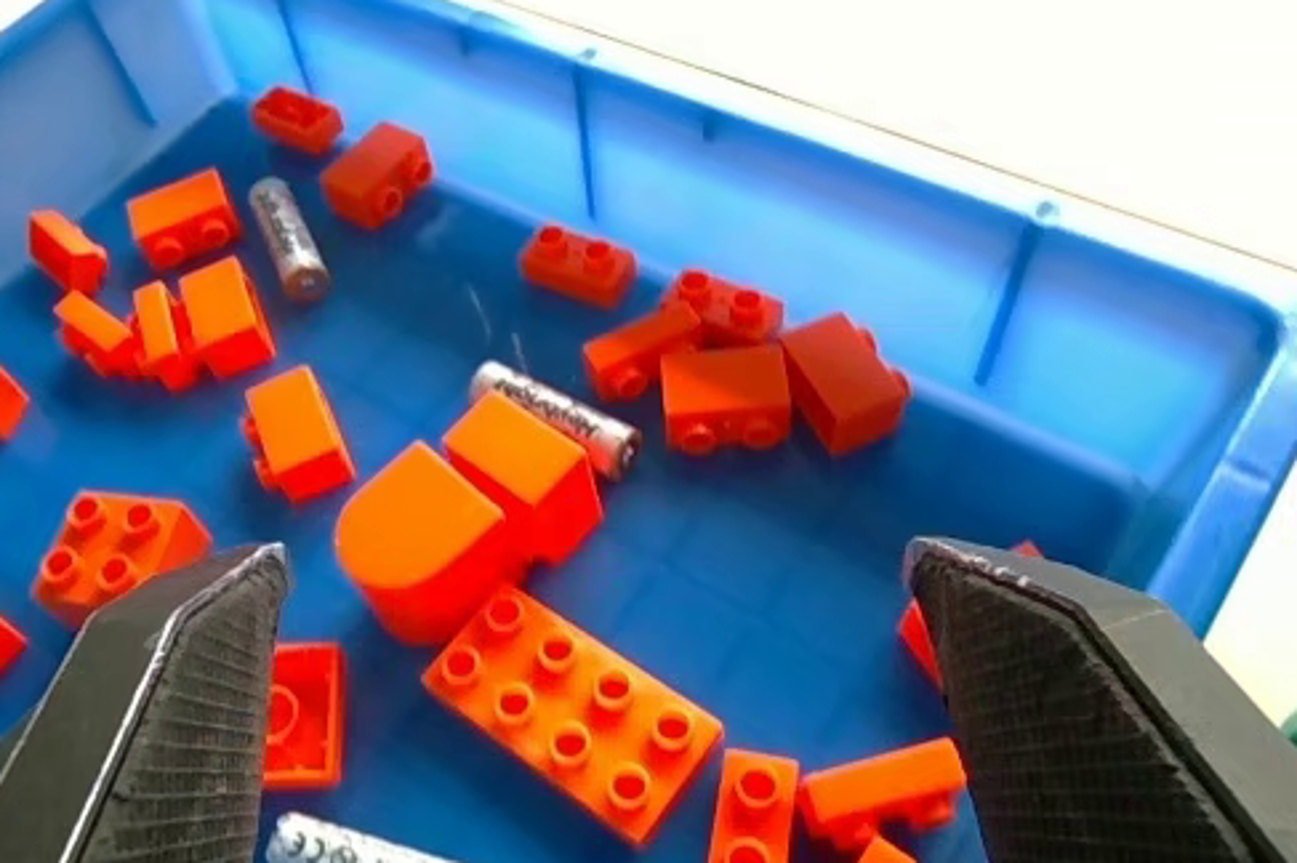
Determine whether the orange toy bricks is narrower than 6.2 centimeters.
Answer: yes
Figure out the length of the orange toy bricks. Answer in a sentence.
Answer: From one end to the other, the orange toy bricks is roughly 6.0 centimeters.
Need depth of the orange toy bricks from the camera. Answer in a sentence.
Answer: The orange toy bricks appears at a camera distance of 22.2 centimeters.
